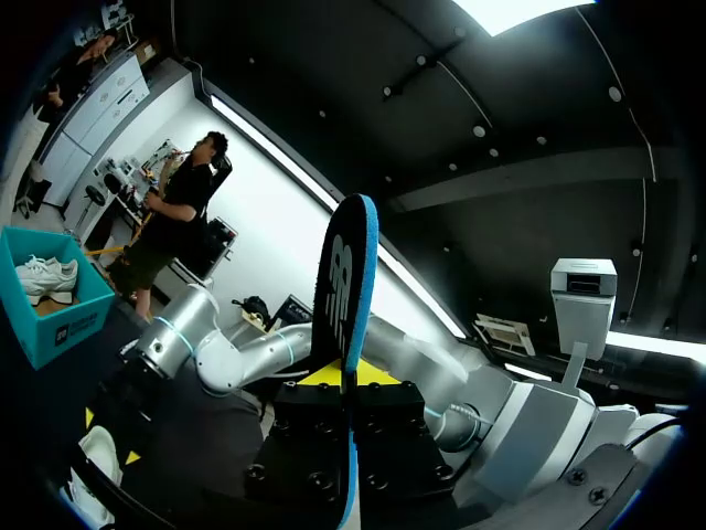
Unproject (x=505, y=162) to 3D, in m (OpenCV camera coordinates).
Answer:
(1.239, -0.865, 1.425)

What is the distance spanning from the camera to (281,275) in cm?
302.5

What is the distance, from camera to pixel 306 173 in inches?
108.15

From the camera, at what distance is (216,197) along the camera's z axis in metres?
2.597

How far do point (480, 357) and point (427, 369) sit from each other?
4.904 meters

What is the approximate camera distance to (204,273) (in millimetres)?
2214

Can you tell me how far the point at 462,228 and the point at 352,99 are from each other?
2217 millimetres

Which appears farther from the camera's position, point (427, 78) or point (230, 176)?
point (230, 176)

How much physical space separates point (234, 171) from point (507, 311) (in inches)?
174.85

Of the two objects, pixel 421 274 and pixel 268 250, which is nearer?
pixel 268 250

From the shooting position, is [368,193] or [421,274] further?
[421,274]

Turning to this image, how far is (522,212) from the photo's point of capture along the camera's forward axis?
1988mm

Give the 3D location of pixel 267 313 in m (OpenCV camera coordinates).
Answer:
(-1.078, 0.544, 2.835)

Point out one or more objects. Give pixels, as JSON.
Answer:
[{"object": "insole", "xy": [348, 277]}]

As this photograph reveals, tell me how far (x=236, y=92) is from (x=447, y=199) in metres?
3.104

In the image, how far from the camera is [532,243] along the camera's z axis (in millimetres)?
2143

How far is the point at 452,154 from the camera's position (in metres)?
2.074

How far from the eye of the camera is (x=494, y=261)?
113.94 inches
